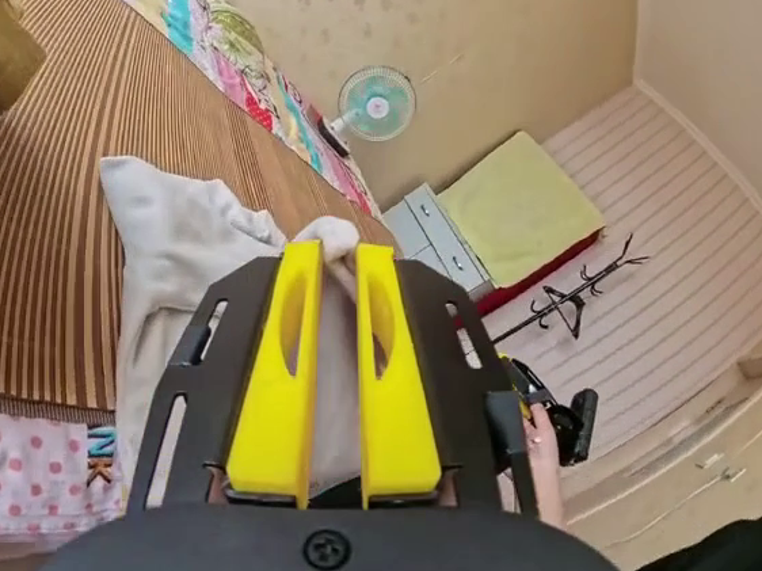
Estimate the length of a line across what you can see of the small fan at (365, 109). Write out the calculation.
Physical size ≈ 38.5 cm
Edge pixels: (340, 94), (401, 132)
Size in pixels = √((401 - 340)² + (132 - 94)²) = 72 px
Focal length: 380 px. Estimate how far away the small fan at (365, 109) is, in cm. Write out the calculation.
Distance from the camera = focal length × physical size / size in pixels = 380 × 38.5 / 72 = 203.2 cm
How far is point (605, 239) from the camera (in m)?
2.660
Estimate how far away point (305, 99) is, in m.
2.095
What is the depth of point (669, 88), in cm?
246.1
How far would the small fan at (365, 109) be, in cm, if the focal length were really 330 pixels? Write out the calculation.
Distance from the camera = focal length × physical size / size in pixels = 330 × 38.5 / 72 = 176.5 cm
